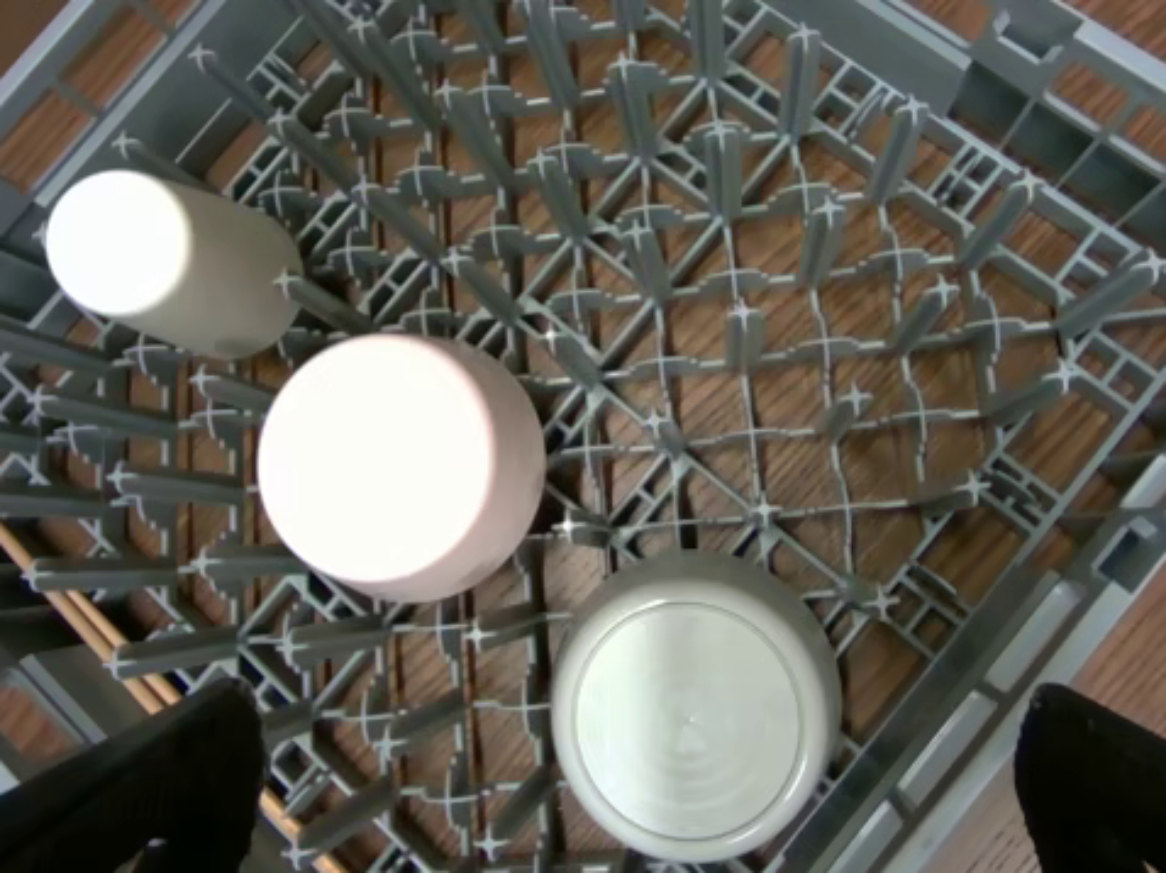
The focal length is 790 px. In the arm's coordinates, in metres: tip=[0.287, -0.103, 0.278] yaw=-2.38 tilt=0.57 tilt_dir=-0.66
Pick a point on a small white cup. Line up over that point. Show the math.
Small white cup: at (169, 257)
Spot straight below the gripper: (690, 605)
Gap right in the picture ≈ -0.199 m
Gap up in the picture ≈ 0.130 m
Picture right, in the arm's axes = (cos(yaw), sin(yaw)) = (cos(-2.38), sin(-2.38)) = (-0.724, -0.690)
Picture up, in the arm's axes = (-sin(yaw), cos(yaw)) = (0.690, -0.724)
Move = gap right × picture right + gap up × picture up = -0.199 × (-0.724, -0.690) + 0.130 × (0.690, -0.724) = (0.234, 0.043) m
New position = tip + move = (0.287, -0.103) + (0.234, 0.043) = (0.521, -0.060) m
Length of the move = √(0.234² + 0.043²) = 0.238 m
Lined up before moving (within 0.02 m)? 0.238 ≥ 0.02, so no
